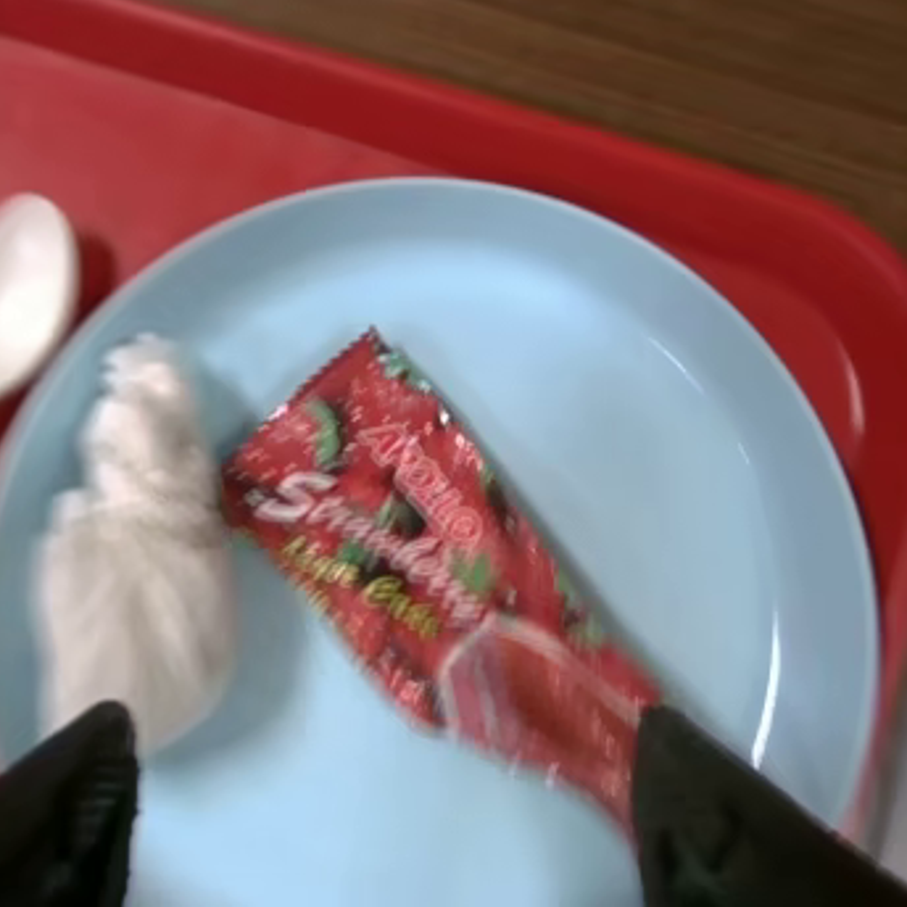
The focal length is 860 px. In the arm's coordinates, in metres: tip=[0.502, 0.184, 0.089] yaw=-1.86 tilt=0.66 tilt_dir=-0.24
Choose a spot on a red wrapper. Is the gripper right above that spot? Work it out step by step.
Red wrapper: at (417, 578)
Going straight down, the gripper lands at: (397, 689)
Error right in the picture ≈ 0.005 m
Error up in the picture ≈ 0.023 m
Picture right, in the arm's axes = (cos(yaw), sin(yaw)) = (cos(-1.86), sin(-1.86)) = (-0.285, -0.958)
Picture up, in the arm's axes = (-sin(yaw), cos(yaw)) = (0.958, -0.285)
Move = error right * picture right + error up * picture up = 0.005 * (-0.285, -0.958) + 0.023 * (0.958, -0.285) = (0.021, -0.011) m
New position = tip + move = (0.502, 0.184) + (0.021, -0.011) = (0.523, 0.173) m
Distance to move = sqrt(0.021^2 + (-0.011)^2) = 0.024 m
Lined up (within 0.02 m)? 0.024 >= 0.02, so no
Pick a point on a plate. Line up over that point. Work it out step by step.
Plate: at (681, 433)
Going straight down, the gripper lands at: (397, 689)
Error right in the picture ≈ 0.063 m
Error up in the picture ≈ 0.055 m
Picture right, in the arm's axes = (cos(yaw), sin(yaw)) = (cos(-1.86), sin(-1.86)) = (-0.285, -0.958)
Picture up, in the arm's axes = (-sin(yaw), cos(yaw)) = (0.958, -0.285)
Move = error right * picture right + error up * picture up = 0.063 * (-0.285, -0.958) + 0.055 * (0.958, -0.285) = (0.035, -0.076) m
New position = tip + move = (0.502, 0.184) + (0.035, -0.076) = (0.537, 0.108) m
Distance to move = sqrt(0.035^2 + (-0.076)^2) = 0.084 m
Lined up to begin with (within 0.02 m)? 0.084 >= 0.02, so no
